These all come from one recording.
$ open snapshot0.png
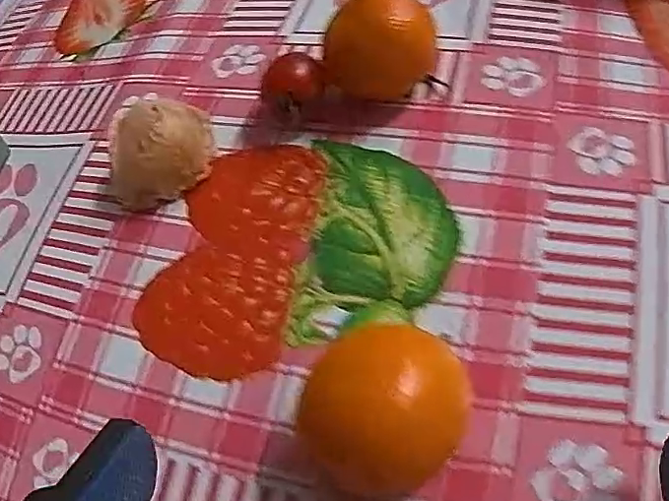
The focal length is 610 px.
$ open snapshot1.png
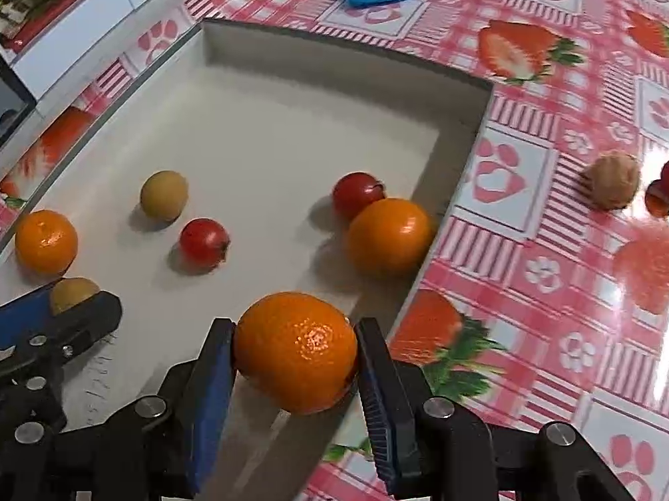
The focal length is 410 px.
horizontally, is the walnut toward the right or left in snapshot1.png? right
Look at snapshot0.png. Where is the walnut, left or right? left
